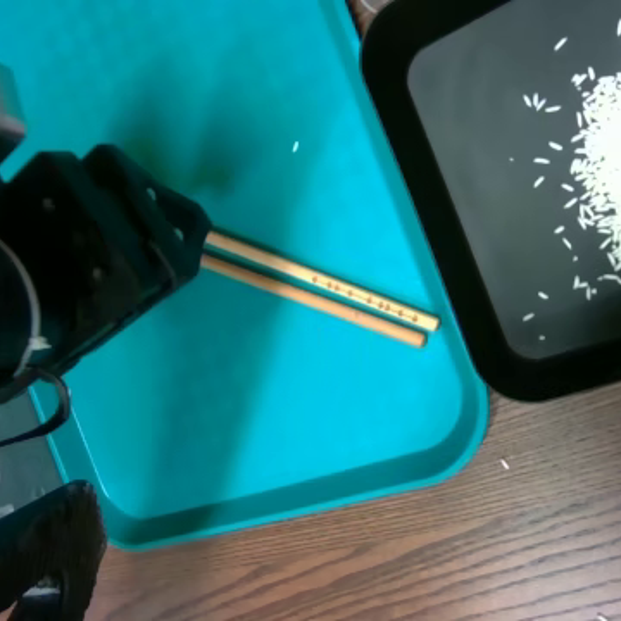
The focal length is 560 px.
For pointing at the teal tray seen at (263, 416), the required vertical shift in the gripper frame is down.
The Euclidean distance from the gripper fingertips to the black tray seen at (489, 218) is 20.8 centimetres.
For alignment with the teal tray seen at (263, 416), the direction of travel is left.
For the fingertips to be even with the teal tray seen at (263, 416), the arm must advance 21.0 centimetres.
